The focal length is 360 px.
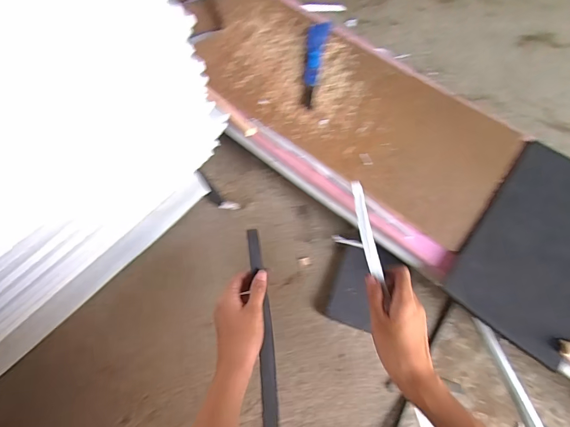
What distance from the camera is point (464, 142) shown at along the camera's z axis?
1.729ft

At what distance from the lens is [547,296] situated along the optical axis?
43.2 cm

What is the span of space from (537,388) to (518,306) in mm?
144

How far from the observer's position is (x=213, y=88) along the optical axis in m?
0.557

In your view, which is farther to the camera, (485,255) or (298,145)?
(298,145)

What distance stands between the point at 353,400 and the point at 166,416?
0.787ft

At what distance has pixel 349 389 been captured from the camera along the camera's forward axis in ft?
1.539

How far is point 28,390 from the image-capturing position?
45.5 cm

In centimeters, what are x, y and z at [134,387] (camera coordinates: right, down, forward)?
(-19.5, 22.6, 46.4)

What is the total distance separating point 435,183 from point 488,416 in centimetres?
31.0

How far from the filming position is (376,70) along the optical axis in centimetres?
57.5

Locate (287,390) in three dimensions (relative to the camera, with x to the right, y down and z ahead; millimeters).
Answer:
(3, 231, 467)

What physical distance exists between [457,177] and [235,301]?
352 millimetres

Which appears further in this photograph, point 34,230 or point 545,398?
point 545,398

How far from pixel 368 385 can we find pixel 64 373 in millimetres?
399

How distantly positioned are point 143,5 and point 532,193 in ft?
1.720

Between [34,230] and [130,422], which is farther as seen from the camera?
[130,422]

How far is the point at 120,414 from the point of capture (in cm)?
44.9

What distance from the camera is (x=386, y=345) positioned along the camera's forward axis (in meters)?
0.352

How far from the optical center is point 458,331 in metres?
0.502

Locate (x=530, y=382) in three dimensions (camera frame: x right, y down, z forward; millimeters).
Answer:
(331, 227, 481)
